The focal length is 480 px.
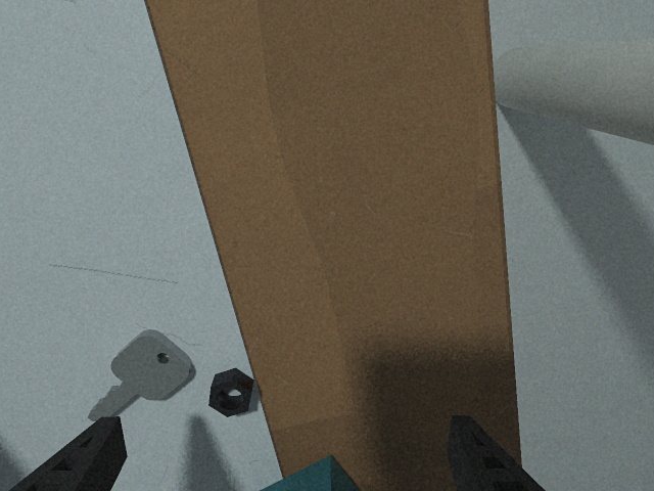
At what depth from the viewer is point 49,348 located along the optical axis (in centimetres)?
15.4

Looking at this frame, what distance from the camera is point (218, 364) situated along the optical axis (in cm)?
15.7

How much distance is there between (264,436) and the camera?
16.8 centimetres

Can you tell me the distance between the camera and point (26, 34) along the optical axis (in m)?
0.121

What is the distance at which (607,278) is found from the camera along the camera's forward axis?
86.9 centimetres

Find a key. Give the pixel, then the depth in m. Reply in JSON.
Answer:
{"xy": [144, 371], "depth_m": 0.153}

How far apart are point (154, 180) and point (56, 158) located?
2.7 cm

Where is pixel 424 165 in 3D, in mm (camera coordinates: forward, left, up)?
(135, -28, 23)

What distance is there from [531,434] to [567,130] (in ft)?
2.062

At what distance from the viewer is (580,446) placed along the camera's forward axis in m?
1.013

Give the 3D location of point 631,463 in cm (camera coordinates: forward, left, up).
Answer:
(103.2, -66.4, -47.6)

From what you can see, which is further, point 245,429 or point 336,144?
point 245,429

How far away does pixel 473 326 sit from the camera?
0.154 meters

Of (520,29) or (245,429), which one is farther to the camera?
(520,29)

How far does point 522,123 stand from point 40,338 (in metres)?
0.772

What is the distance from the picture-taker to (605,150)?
0.784m

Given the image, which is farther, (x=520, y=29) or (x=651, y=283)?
(x=651, y=283)

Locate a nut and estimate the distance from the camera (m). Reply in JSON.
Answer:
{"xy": [229, 401], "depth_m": 0.158}

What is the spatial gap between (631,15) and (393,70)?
0.791 metres
